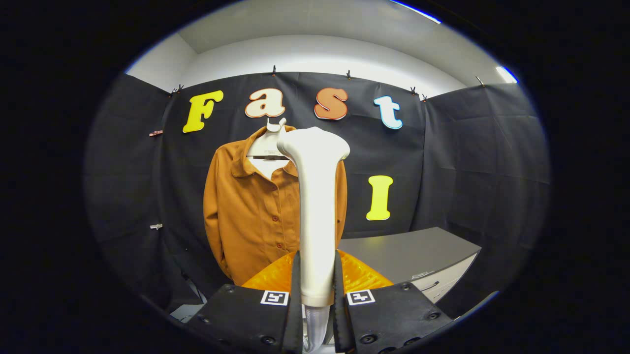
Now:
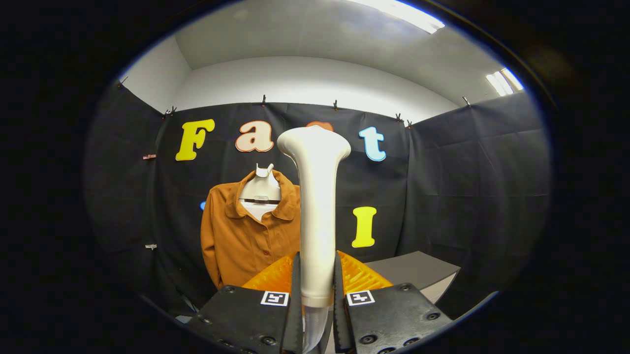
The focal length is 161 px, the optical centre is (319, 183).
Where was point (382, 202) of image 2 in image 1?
[399, 172]
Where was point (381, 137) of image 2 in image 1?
[397, 107]
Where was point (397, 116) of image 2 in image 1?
[412, 89]
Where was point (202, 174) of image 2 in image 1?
[209, 144]
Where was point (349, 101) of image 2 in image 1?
[363, 72]
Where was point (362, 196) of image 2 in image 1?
[378, 164]
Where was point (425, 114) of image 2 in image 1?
[439, 89]
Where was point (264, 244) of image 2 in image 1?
[273, 207]
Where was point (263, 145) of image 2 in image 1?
[273, 110]
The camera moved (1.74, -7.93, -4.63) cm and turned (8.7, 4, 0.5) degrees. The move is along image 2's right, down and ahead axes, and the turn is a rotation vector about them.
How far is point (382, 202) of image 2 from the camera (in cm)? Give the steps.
Match in image 1: (399, 172)
Lens distortion: too large to triangulate
Depth ≈ 101.1 cm
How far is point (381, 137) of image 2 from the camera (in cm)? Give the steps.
Match in image 1: (397, 107)
Lens distortion: too large to triangulate
Depth ≈ 104.7 cm
